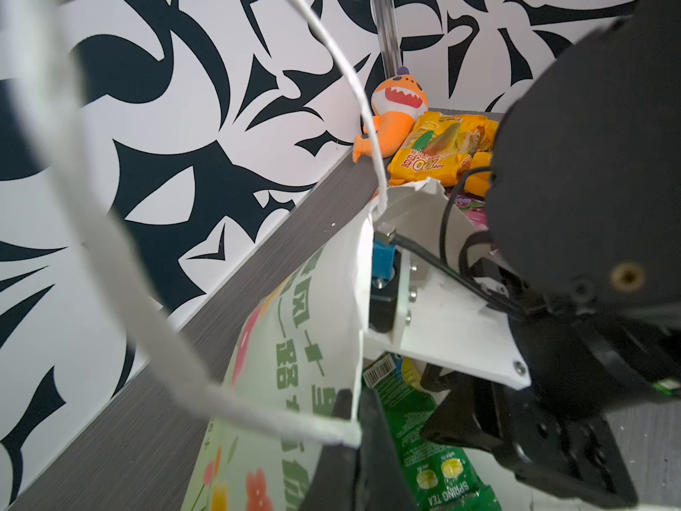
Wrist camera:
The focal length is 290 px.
Along the viewing direction, how far away is the surface at 487,23? A rough figure will do.
=> 54 cm
camera to the surface at 454,451 distance pls
A rough figure will do.
=> 23 cm
Please determine whether the surface at 486,140 is closer to the camera than the surface at 312,206.
=> Yes
Give the 3D distance separating the surface at 294,193 and the surface at 454,451. A rough figure will do.
=> 52 cm
Relative to the camera, is the surface at 215,285 farther off than the surface at 124,428?
=> Yes
How far away from the viewer does the surface at 294,193 sit? A rough figure will do.
=> 63 cm
